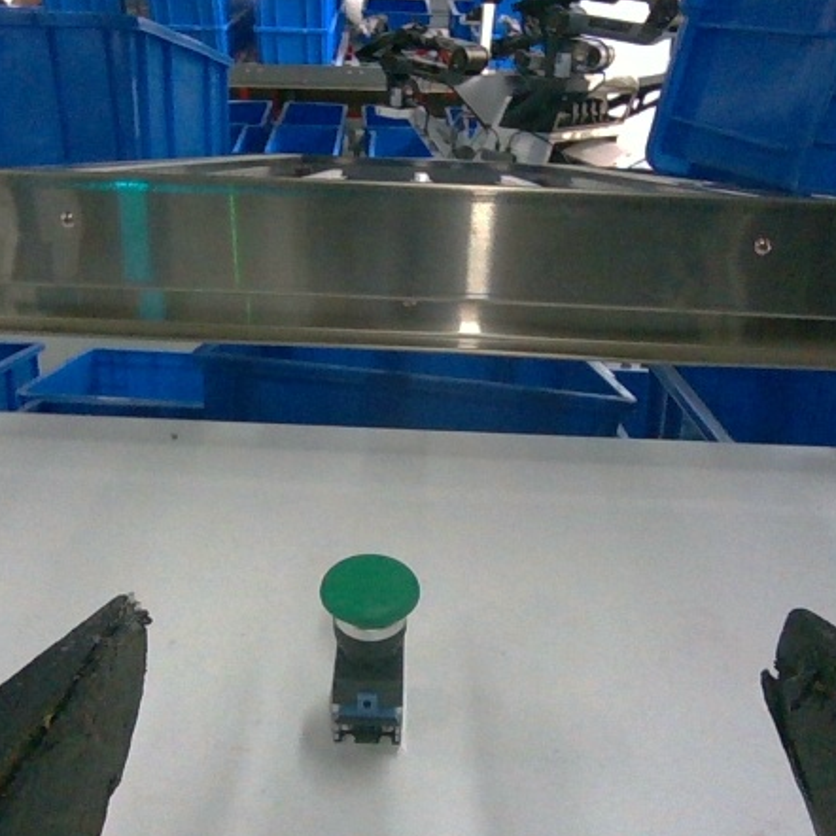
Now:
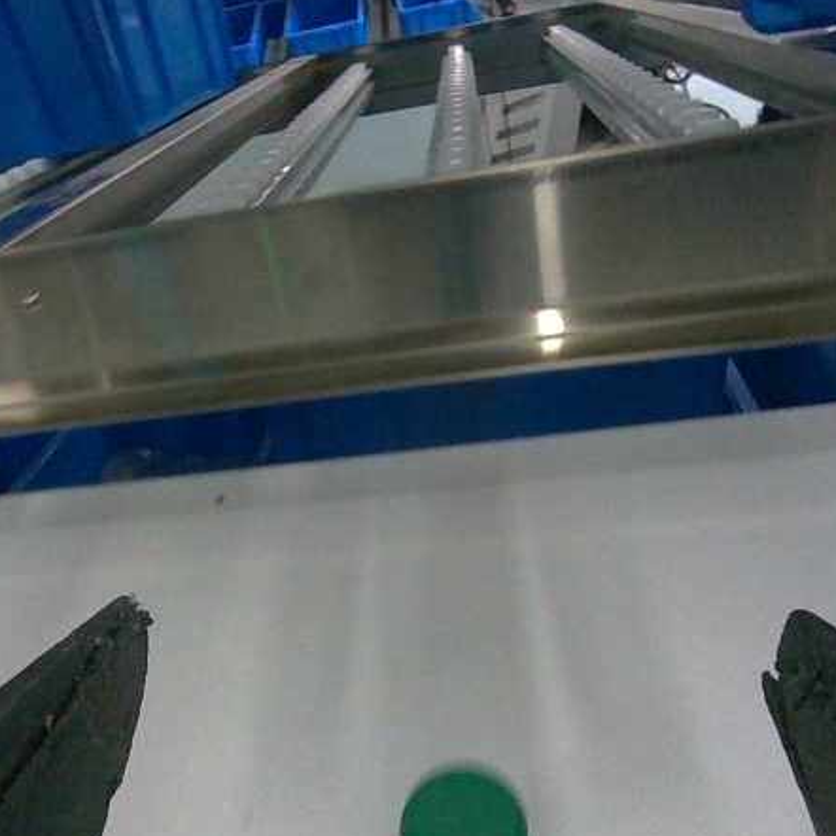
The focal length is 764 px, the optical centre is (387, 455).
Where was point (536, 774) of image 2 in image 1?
[419, 636]
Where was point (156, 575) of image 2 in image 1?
[109, 479]
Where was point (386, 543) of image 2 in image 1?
[316, 481]
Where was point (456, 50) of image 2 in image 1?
[422, 175]
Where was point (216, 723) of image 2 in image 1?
[151, 580]
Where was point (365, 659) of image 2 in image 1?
[288, 552]
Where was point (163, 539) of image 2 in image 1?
[119, 456]
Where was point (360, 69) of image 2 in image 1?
[338, 172]
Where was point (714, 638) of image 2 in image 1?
[571, 568]
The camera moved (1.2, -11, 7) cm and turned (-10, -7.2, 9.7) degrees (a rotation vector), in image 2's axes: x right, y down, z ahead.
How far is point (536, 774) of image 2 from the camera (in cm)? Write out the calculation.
Same point in image 1: (419, 636)
Lens distortion: small
Corrected for the turn = (419, 636) rotated by (10, 7.2, -9.7) degrees = (533, 486)
Disparity in y = 486 - 774 = -288 px
Pixels from centre = 486 - 455 = 31 px
Depth = (focal length · move down - pixels from centre · move ahead) / disparity = (764 · (-11) - 31 · 7) / (-288) = (-8404 - 217) / (-288) = -8621 / (-288) = 29.9 cm
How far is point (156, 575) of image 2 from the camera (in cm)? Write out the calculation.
Same point in image 1: (109, 479)
Lens distortion: small
Corrected for the turn = (109, 479) rotated by (10, 7.2, -9.7) degrees = (209, 384)
Disparity in y = 384 - 575 = -191 px
Pixels from centre = 384 - 455 = -71 px
Depth = (focal length · move down - pixels from centre · move ahead) / disparity = (764 · (-11) - (-71) · 7) / (-191) = (-8404 - (-497)) / (-191) = -7907 / (-191) = 41.4 cm
